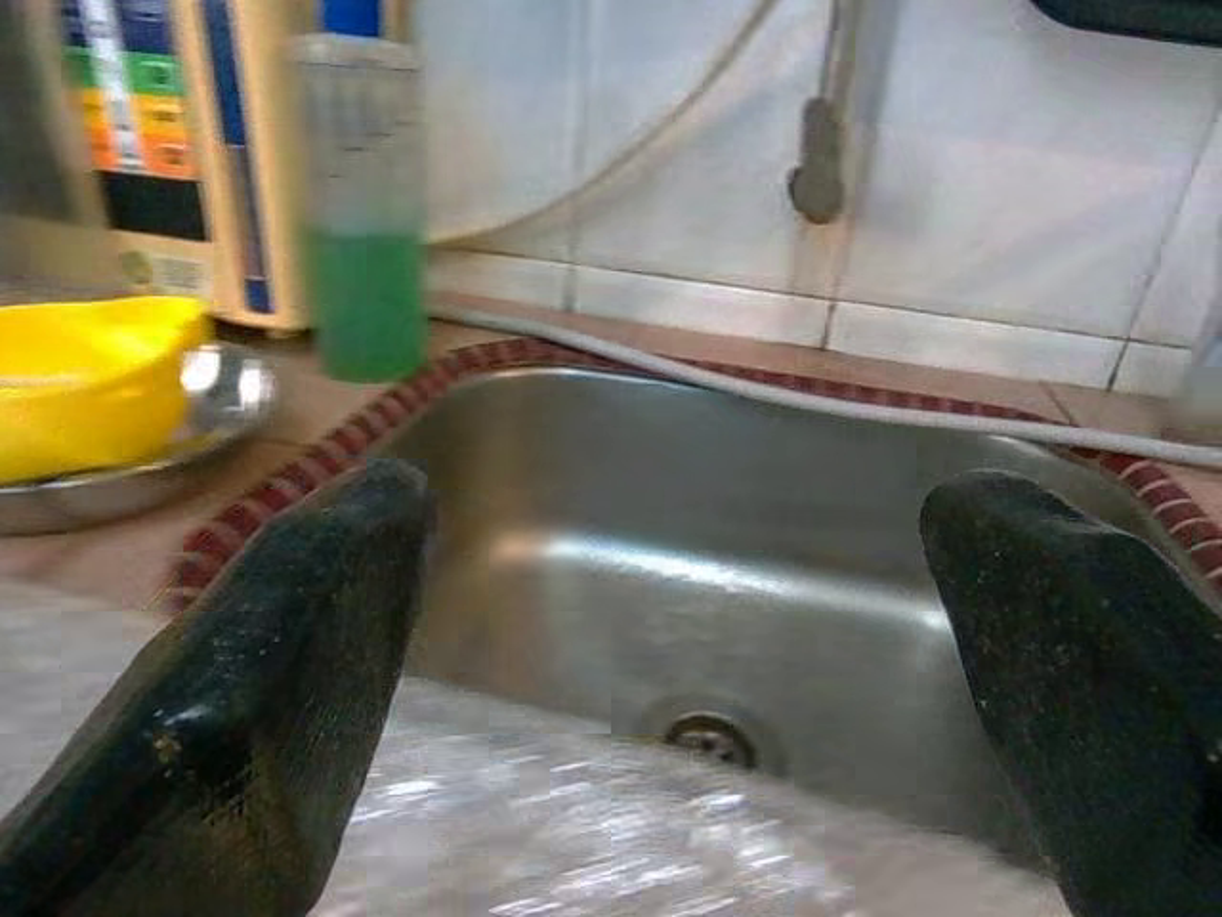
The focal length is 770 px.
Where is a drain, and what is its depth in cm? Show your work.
Pixel: (711, 736)
Endpoints: (672, 725), (754, 749)
Size in the image = sqrt((754 - 672)**2 + (749 - 725)**2) = 85 px
True size ~ 4.8 cm
Distance from the camera = focal length * true size / size in the image = 770 * 4.8 / 85 = 43.5 cm
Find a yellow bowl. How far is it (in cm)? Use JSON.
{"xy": [90, 386], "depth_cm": 26.8}
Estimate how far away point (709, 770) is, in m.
0.174
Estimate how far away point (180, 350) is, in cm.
30.5
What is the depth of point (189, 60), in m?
0.379
